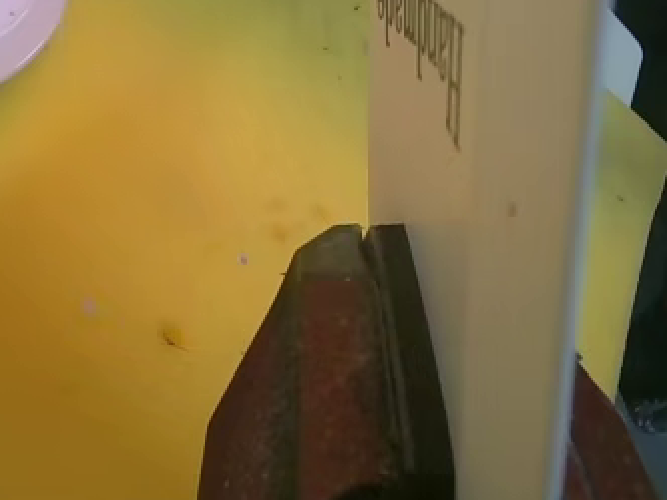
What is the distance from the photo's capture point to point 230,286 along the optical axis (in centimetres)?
17.4

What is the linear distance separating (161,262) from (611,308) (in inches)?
7.20

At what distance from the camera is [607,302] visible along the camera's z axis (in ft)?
0.943

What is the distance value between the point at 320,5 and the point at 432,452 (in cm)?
22.3

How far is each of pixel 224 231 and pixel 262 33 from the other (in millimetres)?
77

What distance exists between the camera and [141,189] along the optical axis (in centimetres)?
17.1

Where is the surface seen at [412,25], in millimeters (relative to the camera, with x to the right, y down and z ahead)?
(8, -22, 75)

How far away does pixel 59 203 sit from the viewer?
155 millimetres

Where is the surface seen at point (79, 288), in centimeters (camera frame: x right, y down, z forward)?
(-4.7, 0.7, 14.8)

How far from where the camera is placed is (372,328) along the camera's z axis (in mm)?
70

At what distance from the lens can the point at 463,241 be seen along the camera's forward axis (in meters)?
0.061

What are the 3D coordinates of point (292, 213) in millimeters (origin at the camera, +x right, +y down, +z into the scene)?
(-10, -9, 200)

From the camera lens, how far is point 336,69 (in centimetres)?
24.7

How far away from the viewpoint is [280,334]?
0.072 metres

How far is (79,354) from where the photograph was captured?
0.462 ft

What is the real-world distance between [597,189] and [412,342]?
0.282 metres
